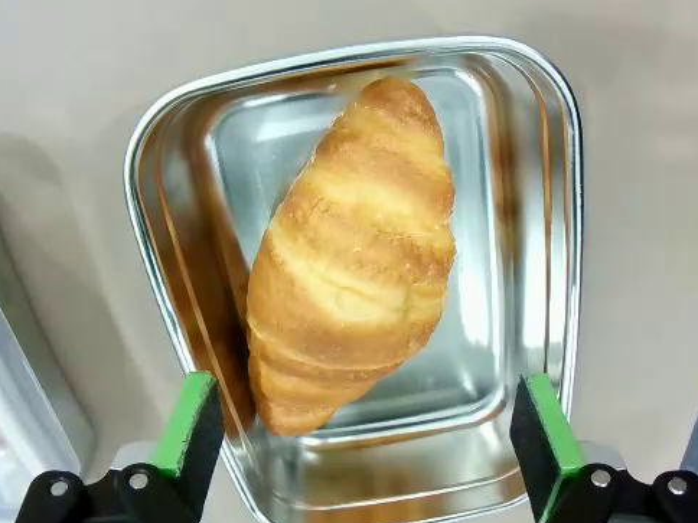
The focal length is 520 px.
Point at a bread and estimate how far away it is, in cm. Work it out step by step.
Location: (356, 251)
Edge pixels: (267, 229), (445, 295)
Size in pixels = sqrt((445 - 267)**2 + (295 - 229)**2) = 190 px
True size ~ 6.2 cm
Distance from the camera = focal length * true size / size in pixels = 520 * 6.2 / 190 = 17.0 cm
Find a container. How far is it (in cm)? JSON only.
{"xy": [417, 453], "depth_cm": 22.7}
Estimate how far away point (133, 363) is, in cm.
22.1
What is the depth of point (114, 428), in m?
0.236
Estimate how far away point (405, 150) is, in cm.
15.7
